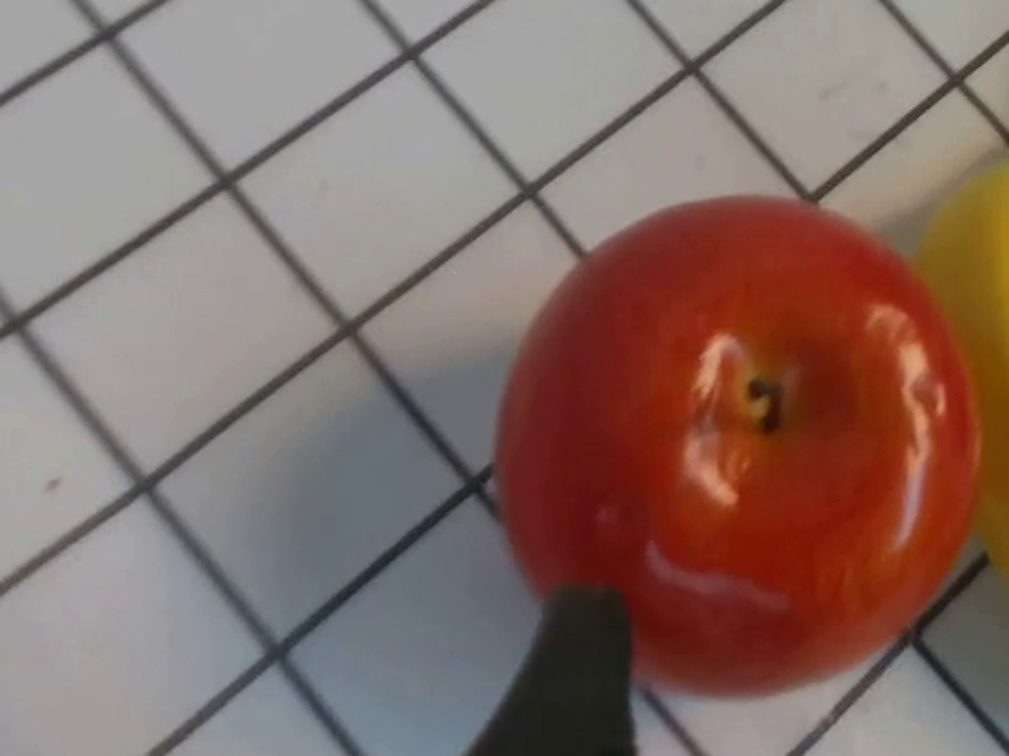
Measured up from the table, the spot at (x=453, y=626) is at 0.0 centimeters.
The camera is 24.2 centimeters above the table.
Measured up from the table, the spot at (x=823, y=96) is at 0.0 centimeters.
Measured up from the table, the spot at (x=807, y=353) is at 7.6 centimeters.
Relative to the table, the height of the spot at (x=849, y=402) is 7.7 centimeters.
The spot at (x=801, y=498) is 7.6 centimeters above the table.
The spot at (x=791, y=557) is 7.5 centimeters above the table.
